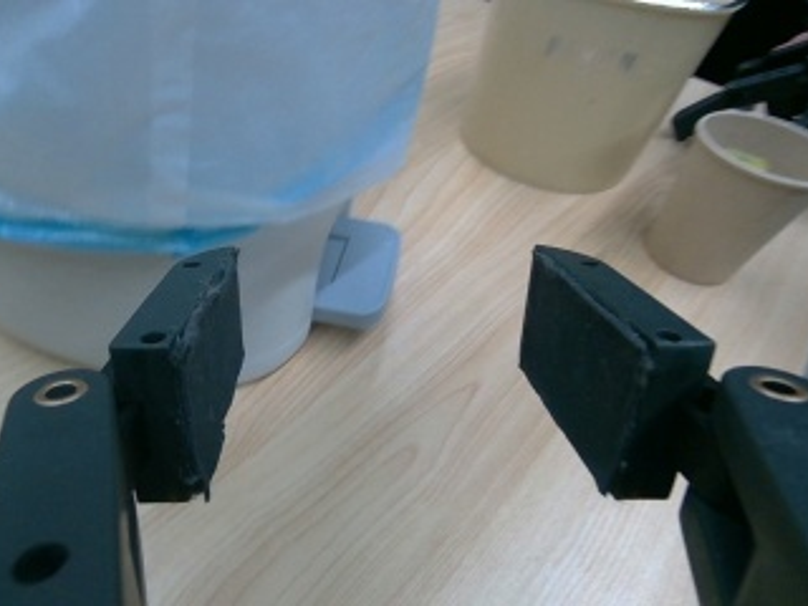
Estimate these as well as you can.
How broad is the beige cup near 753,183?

6.7 cm

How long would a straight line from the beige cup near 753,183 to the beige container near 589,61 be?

11.3 cm

